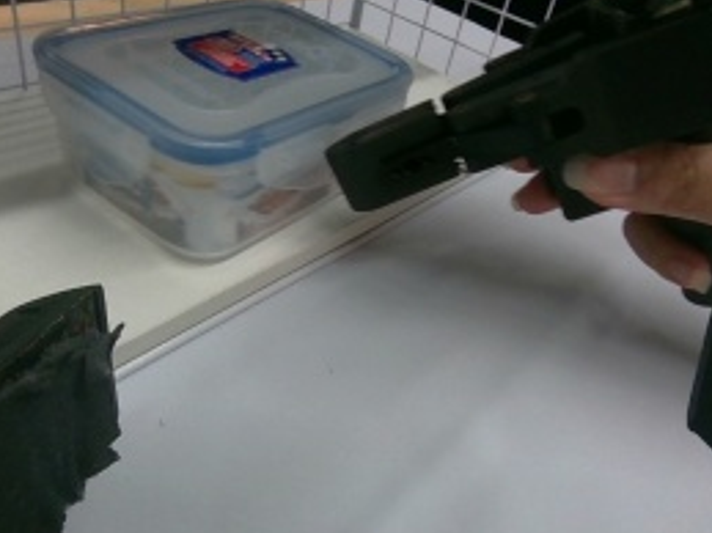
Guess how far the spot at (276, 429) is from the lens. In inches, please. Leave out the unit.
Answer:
7.0
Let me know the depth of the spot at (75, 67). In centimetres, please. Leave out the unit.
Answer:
19.1
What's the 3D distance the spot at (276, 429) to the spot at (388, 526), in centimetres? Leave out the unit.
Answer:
4.3
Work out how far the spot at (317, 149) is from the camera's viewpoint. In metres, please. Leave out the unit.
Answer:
0.217
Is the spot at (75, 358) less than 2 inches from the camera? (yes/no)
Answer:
no
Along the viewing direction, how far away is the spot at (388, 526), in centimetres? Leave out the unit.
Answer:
16.3
